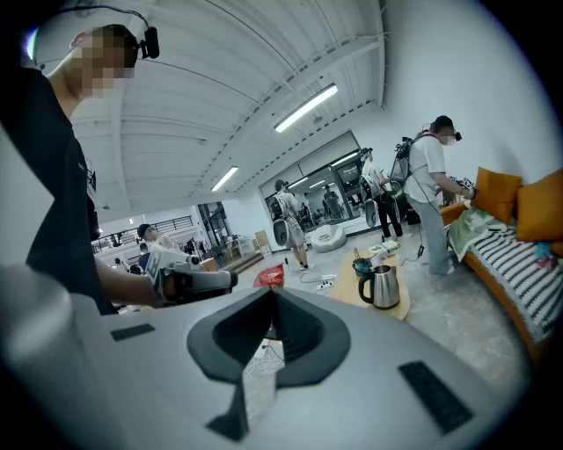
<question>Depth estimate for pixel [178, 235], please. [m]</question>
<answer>The camera is 4.19 metres from pixel [178, 235].</answer>
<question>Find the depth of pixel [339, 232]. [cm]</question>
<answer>It's 309 centimetres away.</answer>
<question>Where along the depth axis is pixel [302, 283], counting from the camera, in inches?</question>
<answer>Pixel [302, 283] sits about 80 inches away.</answer>
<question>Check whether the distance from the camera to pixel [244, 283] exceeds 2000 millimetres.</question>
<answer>Yes</answer>
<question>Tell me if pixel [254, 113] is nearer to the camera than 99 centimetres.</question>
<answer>No</answer>
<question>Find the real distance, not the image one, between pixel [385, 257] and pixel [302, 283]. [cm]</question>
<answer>Best guess: 159 centimetres.</answer>
